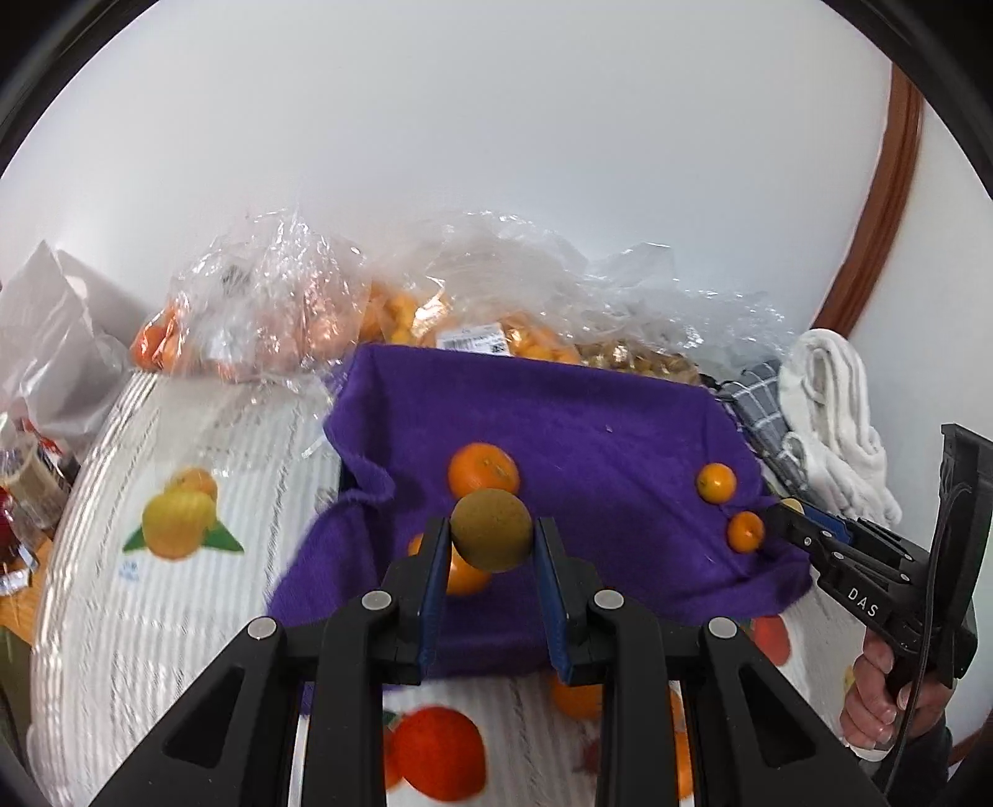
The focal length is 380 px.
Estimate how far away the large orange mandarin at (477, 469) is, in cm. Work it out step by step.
Real span ~ 3.9 cm
Endpoints: (447, 472), (515, 466)
Span in pixels = sqrt((515 - 447)**2 + (472 - 466)**2) = 68 px
Depth = focal length * real span / span in pixels = 380 * 3.9 / 68 = 21.8 cm
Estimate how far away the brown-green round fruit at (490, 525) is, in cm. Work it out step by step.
Real span ~ 2.6 cm
Endpoints: (487, 489), (496, 572)
Span in pixels = sqrt((496 - 487)**2 + (572 - 489)**2) = 83 px
Depth = focal length * real span / span in pixels = 380 * 2.6 / 83 = 11.9 cm
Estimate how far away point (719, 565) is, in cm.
23.2
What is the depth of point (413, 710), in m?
0.140
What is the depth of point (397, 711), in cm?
13.8
